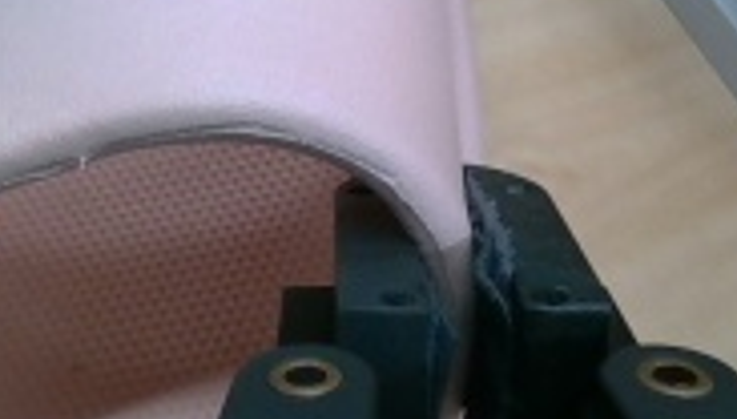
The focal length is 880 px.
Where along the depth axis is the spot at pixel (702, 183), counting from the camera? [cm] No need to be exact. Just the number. 19
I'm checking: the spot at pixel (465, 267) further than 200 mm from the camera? no
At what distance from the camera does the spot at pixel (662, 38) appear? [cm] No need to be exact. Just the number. 20
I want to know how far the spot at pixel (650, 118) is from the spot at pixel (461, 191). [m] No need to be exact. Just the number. 0.11
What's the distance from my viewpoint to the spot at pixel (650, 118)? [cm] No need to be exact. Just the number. 20
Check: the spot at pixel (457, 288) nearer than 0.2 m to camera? yes
